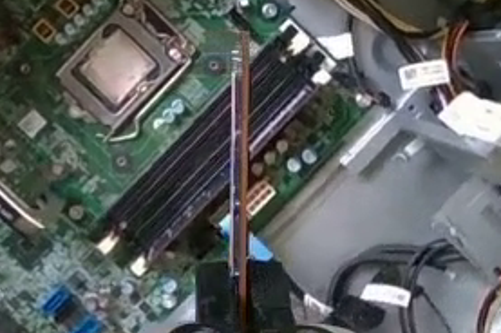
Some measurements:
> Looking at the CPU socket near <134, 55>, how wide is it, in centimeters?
6.7 centimeters
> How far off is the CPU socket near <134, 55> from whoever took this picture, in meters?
0.396 meters
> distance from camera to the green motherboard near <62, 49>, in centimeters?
40.2 centimeters
